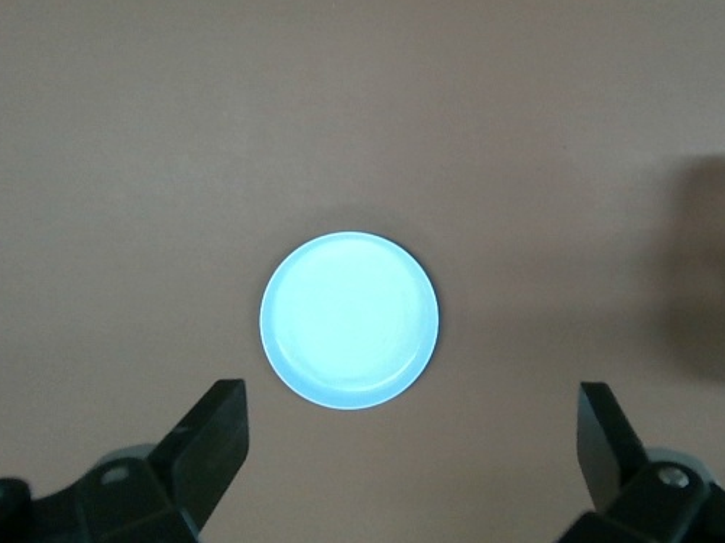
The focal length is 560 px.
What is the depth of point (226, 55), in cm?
60.4
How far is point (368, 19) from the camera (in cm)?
61.3
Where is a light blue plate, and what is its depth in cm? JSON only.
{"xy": [350, 312], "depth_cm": 60.2}
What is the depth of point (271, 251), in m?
0.603
